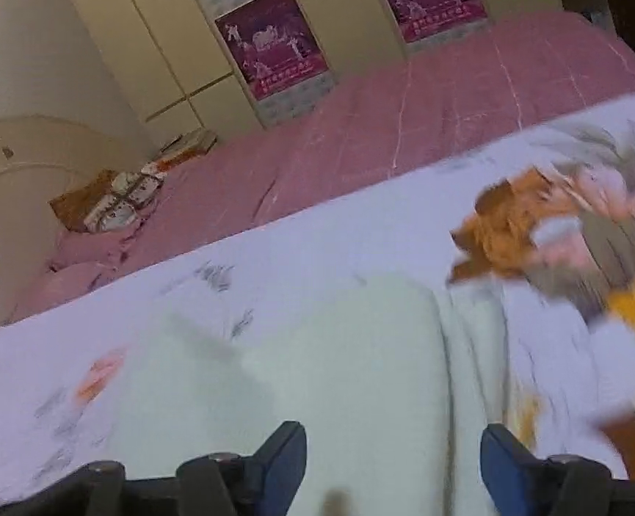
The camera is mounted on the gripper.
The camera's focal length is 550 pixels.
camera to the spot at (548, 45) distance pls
About 1.39 m
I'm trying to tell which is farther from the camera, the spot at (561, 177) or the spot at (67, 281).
The spot at (67, 281)
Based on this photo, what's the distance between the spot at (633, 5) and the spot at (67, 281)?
About 2.95 m
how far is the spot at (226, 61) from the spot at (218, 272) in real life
About 2.28 m
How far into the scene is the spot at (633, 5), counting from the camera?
About 2.36 m
